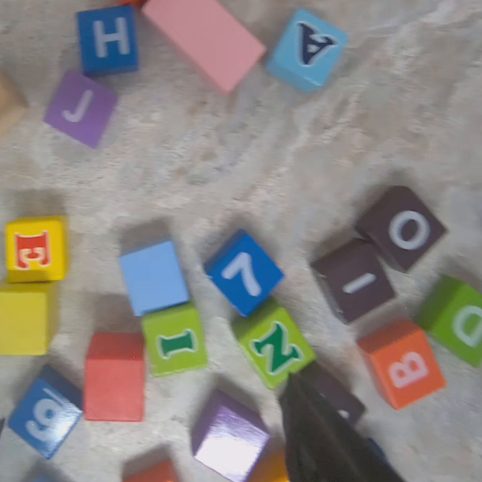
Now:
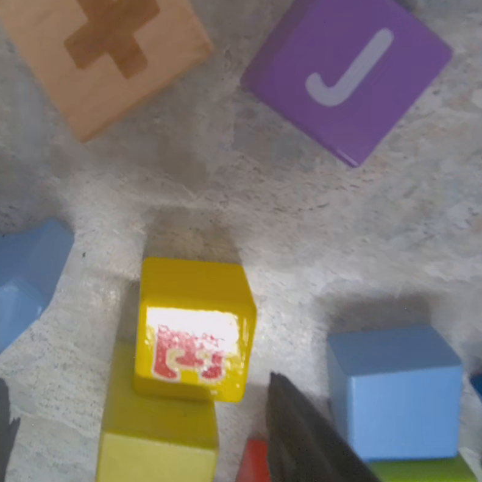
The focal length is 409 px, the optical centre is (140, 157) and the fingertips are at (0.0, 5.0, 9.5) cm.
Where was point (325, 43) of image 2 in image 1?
[67, 97]
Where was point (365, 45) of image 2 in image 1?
[82, 96]
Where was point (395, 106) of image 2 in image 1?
[101, 118]
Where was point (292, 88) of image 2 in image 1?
[58, 117]
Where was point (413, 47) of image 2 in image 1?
[101, 95]
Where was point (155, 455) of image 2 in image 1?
[13, 299]
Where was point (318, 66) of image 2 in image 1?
[66, 107]
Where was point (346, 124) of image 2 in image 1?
[84, 129]
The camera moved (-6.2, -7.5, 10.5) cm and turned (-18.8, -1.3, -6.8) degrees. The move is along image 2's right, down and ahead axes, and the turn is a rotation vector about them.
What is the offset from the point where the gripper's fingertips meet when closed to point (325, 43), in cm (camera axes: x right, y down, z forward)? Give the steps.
Match in image 1: (67, 97)
Lens distortion: small
With the camera's turn undone = (67, 97) rotated by (18.8, 1.3, 6.8) degrees = (86, -61)
Parallax in x = 86 - 325 = -239 px
Pixels from centre = 86 - 140 = -54 px
Depth = (focal length * move right - pixels from centre * move ahead) / parallax = (409 * (-6.2) - (-54) * 10.5) / (-239) = (-2535.8 - (-567)) / (-239) = -1968.8 / (-239) = 8.2 cm
Right of the camera = (x - centre x) * depth / focal length = (325 - 140) * 8.2 / 409 = 3.7 cm
Down from the camera = (y - centre y) * depth / focal length = (43 - 157) * 8.2 / 409 = -2.3 cm
From the fingertips = (right, down, depth) - fingertips = (3.7, -2.3, 8.2) - (0.0, 5.0, 9.5) = (3.7, -7.3, -1.3) cm
Would the fingertips close on that exact spot? no
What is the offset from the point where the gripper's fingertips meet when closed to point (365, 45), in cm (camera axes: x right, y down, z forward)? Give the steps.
Match in image 1: (82, 96)
Lens distortion: small
With the camera's turn undone = (82, 96) rotated by (18.8, 1.3, 6.8) degrees = (102, -60)
Parallax in x = 102 - 365 = -263 px
Pixels from centre = 102 - 140 = -38 px
Depth = (focal length * move right - pixels from centre * move ahead) / parallax = (409 * (-6.2) - (-38) * 10.5) / (-263) = (-2535.8 - (-399)) / (-263) = -2136.8 / (-263) = 8.1 cm
Right of the camera = (x - centre x) * depth / focal length = (365 - 140) * 8.1 / 409 = 4.5 cm
Down from the camera = (y - centre y) * depth / focal length = (45 - 157) * 8.1 / 409 = -2.2 cm
From the fingertips = (right, down, depth) - fingertips = (4.5, -2.2, 8.1) - (0.0, 5.0, 9.5) = (4.5, -7.2, -1.4) cm
Would the fingertips close on that exact spot? no
